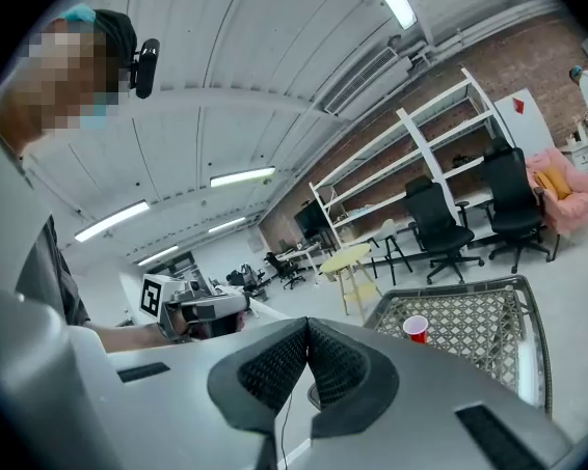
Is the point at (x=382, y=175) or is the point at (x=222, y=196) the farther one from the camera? point at (x=222, y=196)
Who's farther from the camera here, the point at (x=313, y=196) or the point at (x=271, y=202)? point at (x=271, y=202)
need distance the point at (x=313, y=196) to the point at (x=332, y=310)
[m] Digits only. 2.80
